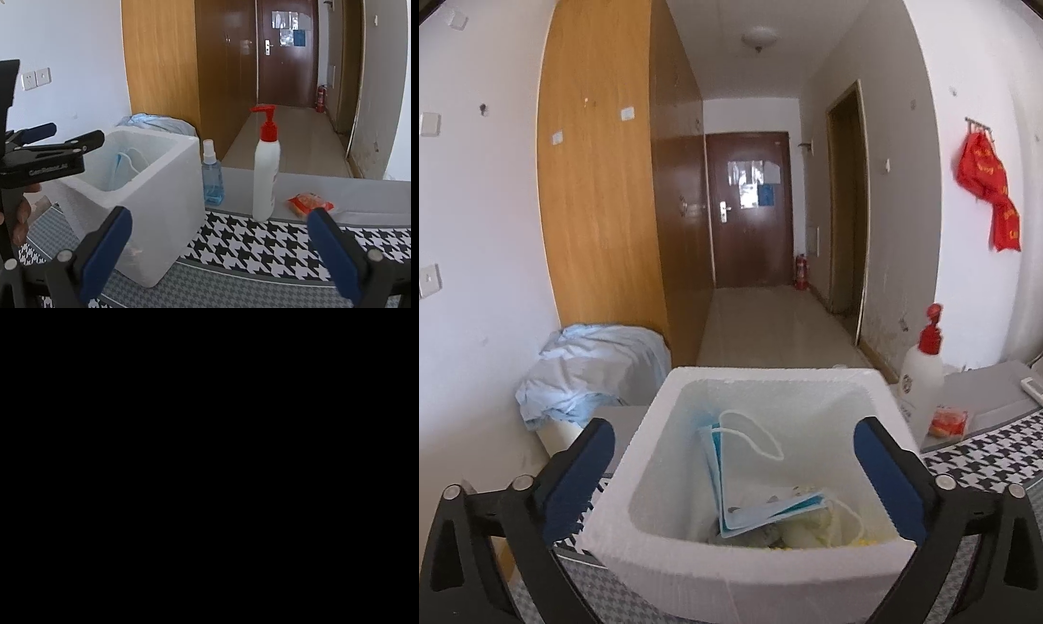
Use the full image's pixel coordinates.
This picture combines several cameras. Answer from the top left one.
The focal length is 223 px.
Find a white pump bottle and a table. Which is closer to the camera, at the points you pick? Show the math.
White pump bottle: pixel (266, 175), depth ≈ 33.4 cm
Table: pixel (364, 193), depth ≈ 40.9 cm
Depths: 33.4 < 40.9
Answer: white pump bottle
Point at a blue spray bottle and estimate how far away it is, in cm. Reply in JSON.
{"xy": [213, 179], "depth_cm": 40.8}
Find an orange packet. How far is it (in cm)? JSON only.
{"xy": [310, 202], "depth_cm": 37.5}
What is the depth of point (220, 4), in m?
1.582
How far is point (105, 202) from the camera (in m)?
0.189
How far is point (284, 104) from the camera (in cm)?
372.1
